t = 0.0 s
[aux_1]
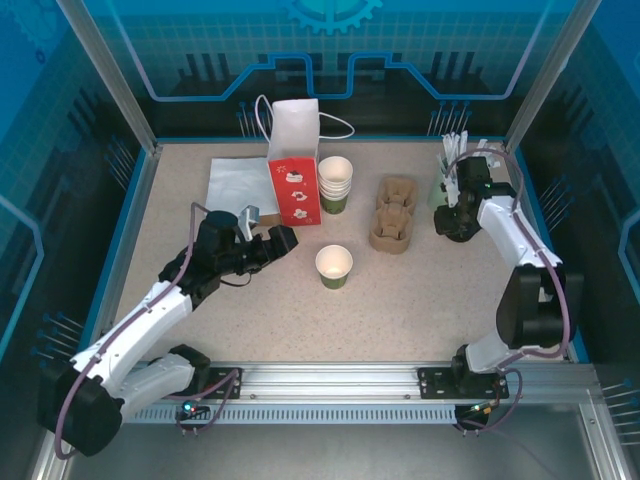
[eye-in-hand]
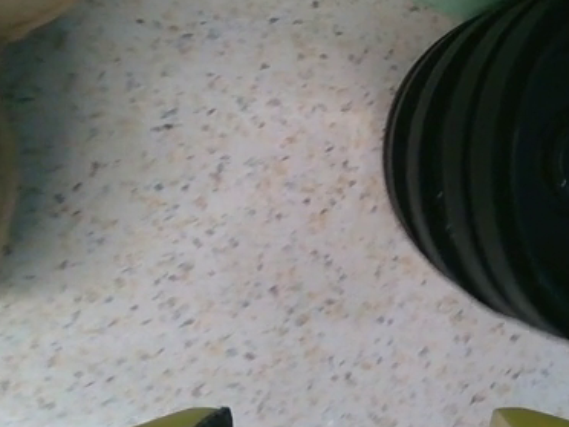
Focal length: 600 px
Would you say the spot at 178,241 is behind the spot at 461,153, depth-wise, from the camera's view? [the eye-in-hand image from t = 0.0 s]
Yep
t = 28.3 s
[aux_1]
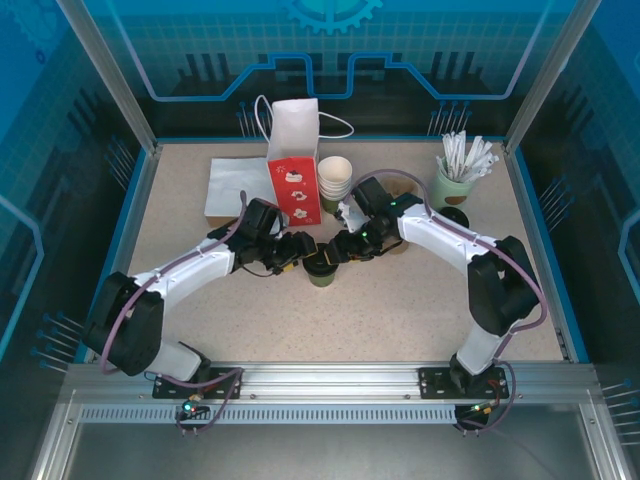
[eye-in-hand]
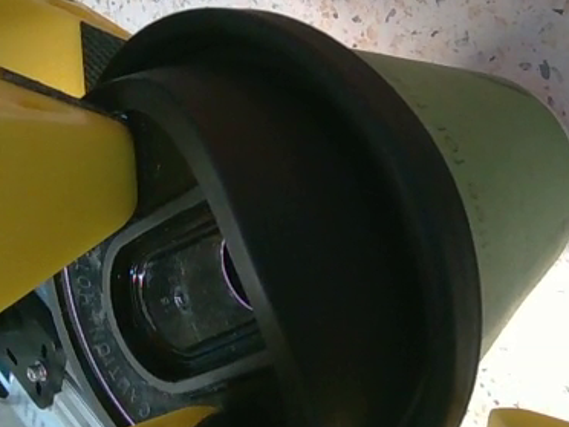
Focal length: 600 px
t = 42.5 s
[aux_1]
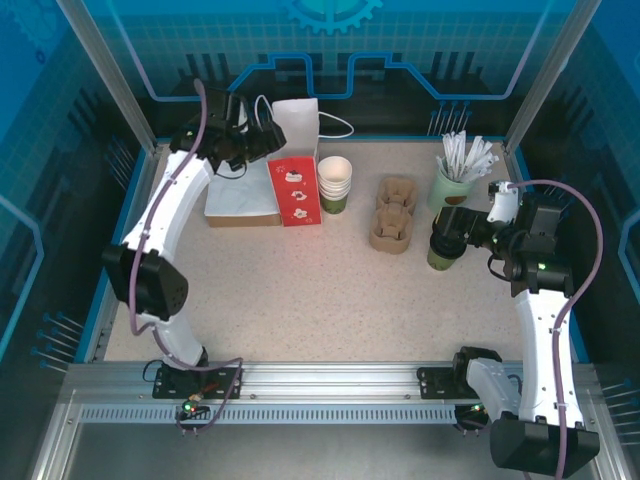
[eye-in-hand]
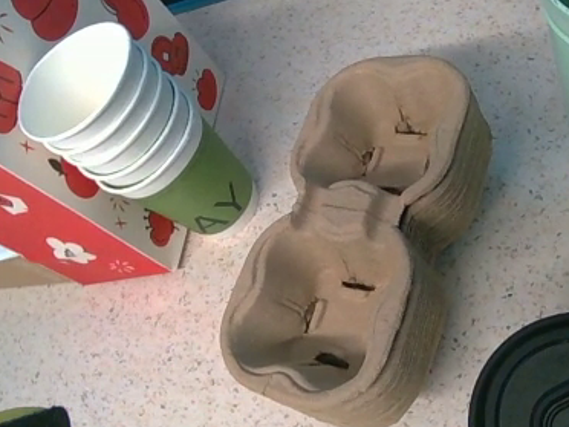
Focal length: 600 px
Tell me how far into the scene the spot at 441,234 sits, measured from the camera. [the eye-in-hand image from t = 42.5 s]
33.8 cm
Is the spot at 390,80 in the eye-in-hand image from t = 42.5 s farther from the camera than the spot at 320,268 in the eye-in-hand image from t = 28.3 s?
Yep
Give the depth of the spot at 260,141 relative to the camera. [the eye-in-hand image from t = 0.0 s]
20.3 cm
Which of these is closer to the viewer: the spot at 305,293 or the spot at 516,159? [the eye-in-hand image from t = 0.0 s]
The spot at 516,159
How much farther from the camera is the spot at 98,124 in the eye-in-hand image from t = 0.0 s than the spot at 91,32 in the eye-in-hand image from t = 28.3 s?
6.0 cm
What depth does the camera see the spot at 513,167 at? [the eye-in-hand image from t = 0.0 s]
12.1 cm
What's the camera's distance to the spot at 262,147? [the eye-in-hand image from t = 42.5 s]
52.4 cm
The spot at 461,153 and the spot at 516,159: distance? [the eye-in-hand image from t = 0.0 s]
1.3 cm
